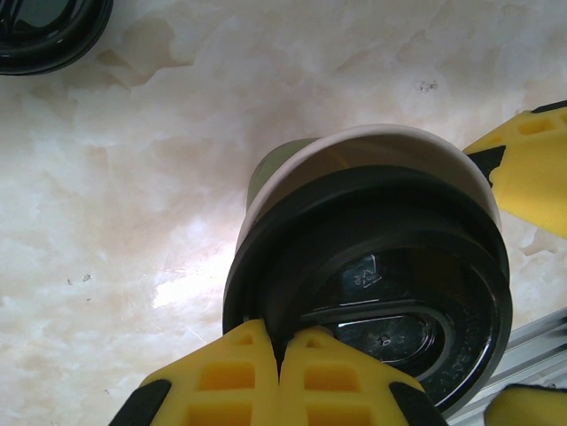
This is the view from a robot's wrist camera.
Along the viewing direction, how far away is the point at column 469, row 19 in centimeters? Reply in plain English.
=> Its depth is about 20.4 centimetres.
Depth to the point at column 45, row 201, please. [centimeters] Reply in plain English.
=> Its depth is about 18.5 centimetres.
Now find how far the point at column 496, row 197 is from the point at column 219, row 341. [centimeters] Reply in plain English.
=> The distance is about 11.8 centimetres.
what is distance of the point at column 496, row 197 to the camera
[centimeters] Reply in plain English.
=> 13.4 centimetres or so.
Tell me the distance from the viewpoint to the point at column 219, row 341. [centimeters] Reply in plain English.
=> The depth is 8.1 centimetres.
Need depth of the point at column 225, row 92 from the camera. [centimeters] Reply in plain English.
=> The point at column 225, row 92 sits about 18.8 centimetres away.
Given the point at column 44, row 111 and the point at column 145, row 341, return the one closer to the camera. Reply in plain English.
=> That would be the point at column 44, row 111.
